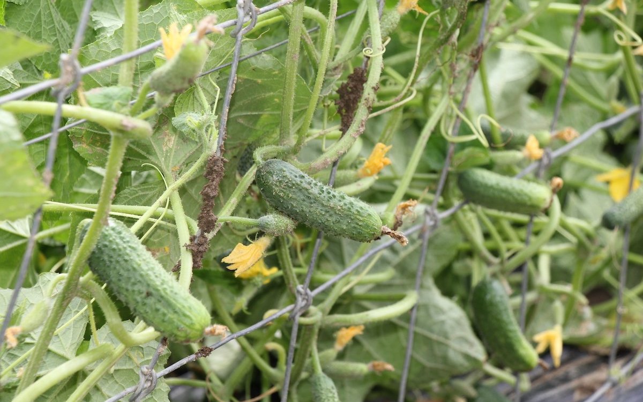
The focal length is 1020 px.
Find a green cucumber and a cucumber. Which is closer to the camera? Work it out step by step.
Green cucumber: at (316, 202), depth ~ 70.7 cm
Cucumber: at (145, 284), depth ~ 62.5 cm
Comparison: 62.5 < 70.7
Closer: cucumber
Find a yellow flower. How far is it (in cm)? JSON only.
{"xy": [246, 254], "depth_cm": 70.3}
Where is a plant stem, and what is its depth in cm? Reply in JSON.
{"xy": [77, 259], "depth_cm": 62.4}
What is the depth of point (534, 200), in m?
0.947
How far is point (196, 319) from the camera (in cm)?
62.5
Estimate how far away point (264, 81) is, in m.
0.773
